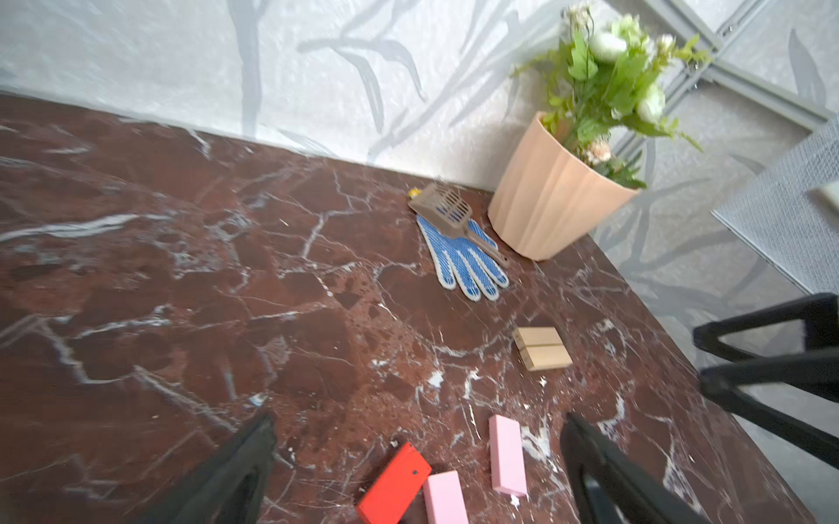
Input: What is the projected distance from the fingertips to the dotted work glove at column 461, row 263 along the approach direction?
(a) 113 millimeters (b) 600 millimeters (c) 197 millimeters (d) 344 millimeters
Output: (d)
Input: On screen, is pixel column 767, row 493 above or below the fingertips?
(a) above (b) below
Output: (b)
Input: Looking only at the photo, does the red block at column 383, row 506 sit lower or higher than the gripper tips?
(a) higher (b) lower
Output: (b)
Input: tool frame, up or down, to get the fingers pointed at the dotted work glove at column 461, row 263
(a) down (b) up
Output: (a)
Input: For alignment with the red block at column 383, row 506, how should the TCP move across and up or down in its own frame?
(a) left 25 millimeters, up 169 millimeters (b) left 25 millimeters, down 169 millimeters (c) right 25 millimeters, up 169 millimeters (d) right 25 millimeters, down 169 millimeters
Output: (b)
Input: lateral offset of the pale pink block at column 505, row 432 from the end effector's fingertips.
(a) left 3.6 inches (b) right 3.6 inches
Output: (b)
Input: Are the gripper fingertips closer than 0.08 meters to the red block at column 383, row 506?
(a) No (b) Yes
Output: (a)
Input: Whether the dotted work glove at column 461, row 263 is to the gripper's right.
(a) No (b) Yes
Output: (b)
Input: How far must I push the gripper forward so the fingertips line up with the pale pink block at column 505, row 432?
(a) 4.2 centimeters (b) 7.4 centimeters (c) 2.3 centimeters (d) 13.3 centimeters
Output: (d)
